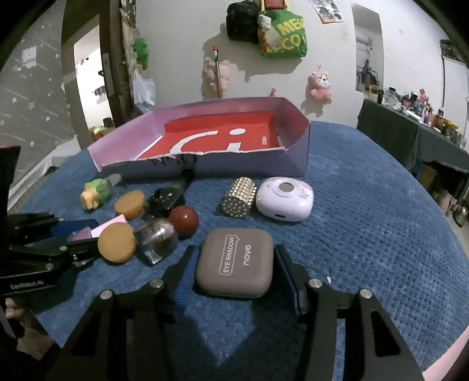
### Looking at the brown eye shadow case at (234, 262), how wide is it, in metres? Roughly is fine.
0.05 metres.

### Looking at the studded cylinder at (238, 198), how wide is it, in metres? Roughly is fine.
0.02 metres.

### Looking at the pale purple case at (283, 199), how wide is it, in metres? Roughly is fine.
0.05 metres.

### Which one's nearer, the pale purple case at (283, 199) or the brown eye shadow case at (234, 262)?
The brown eye shadow case.

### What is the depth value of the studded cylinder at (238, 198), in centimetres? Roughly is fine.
15 centimetres.

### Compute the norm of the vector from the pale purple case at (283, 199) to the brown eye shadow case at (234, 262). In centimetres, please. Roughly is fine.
7 centimetres.

